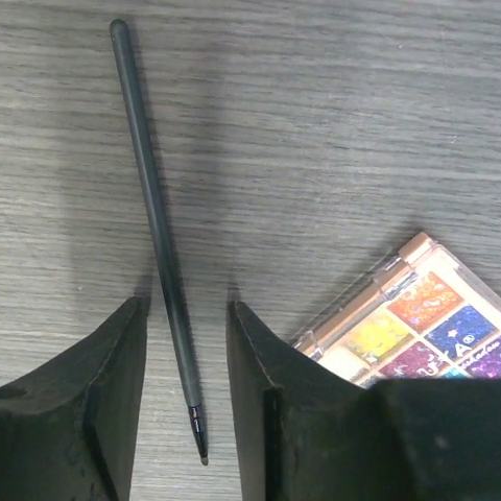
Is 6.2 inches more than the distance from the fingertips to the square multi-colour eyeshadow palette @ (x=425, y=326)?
yes
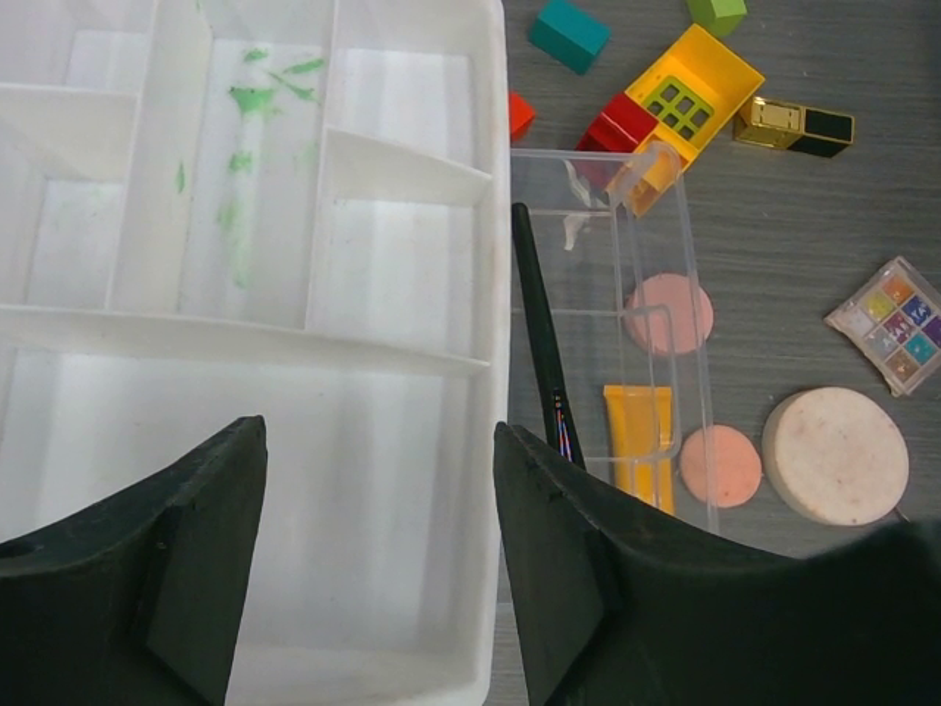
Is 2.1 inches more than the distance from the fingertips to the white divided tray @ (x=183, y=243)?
no
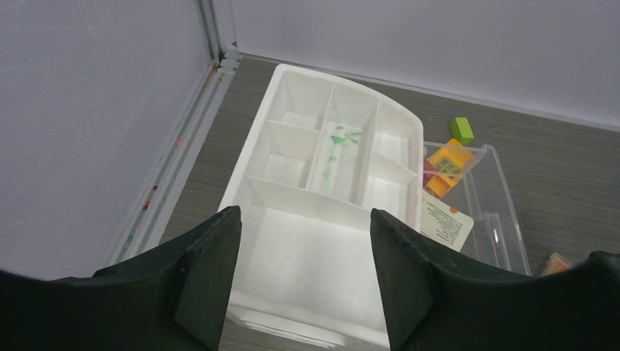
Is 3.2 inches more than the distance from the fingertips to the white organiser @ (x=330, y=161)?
no
